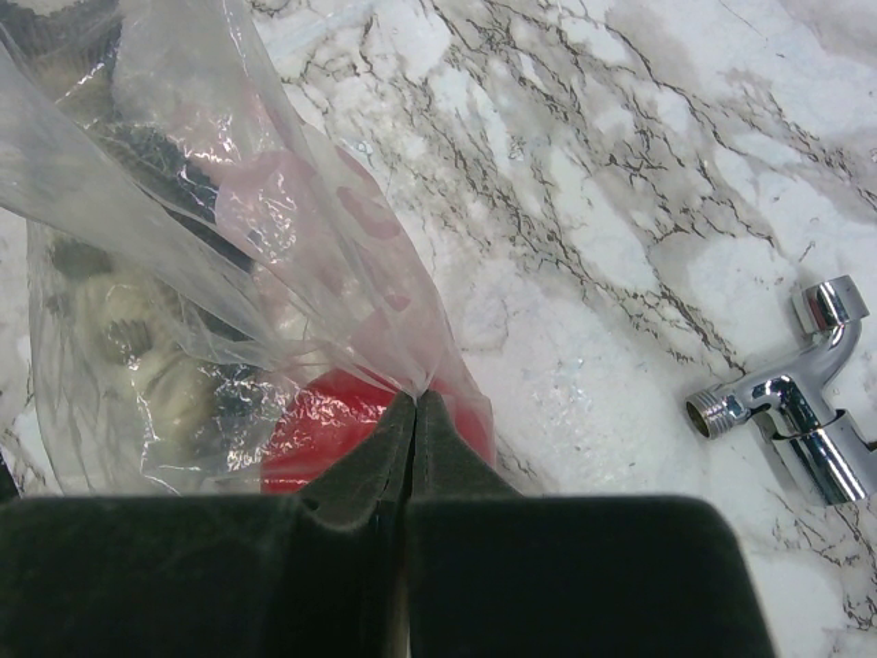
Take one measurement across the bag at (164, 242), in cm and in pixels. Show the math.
Physical size ≈ 17.3 cm
Endpoints: (29, 261), (391, 211)
Size in the image = √((391 - 29)² + (261 - 211)²) = 365 px
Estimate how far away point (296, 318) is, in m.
0.227
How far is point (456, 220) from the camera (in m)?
0.241
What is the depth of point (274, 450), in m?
0.213
